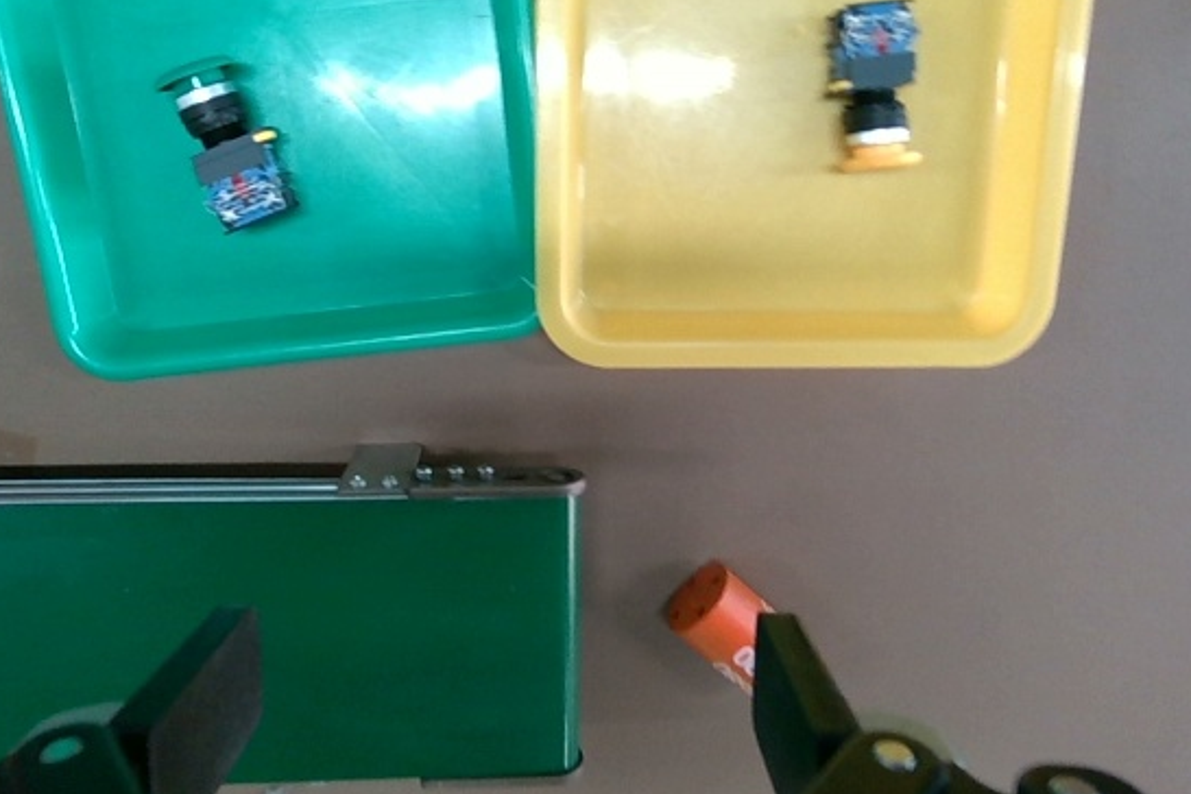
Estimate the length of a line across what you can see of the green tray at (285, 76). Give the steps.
Actual size ≈ 24.7 cm
Edges: (0, 91), (532, 64)
Size in the image = √((532 − 0)² + (91 − 64)²) = 533 px
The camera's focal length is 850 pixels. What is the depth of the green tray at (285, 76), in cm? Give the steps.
Distance = focal length × actual size ÷ size in the image = 850 × 24.7 ÷ 533 = 39.4 cm
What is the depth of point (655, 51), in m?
0.421
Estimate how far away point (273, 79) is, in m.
0.417
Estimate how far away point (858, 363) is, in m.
0.434
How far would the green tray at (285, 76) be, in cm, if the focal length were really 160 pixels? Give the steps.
Distance = focal length × actual size ÷ size in the image = 160 × 24.7 ÷ 533 = 7.4 cm
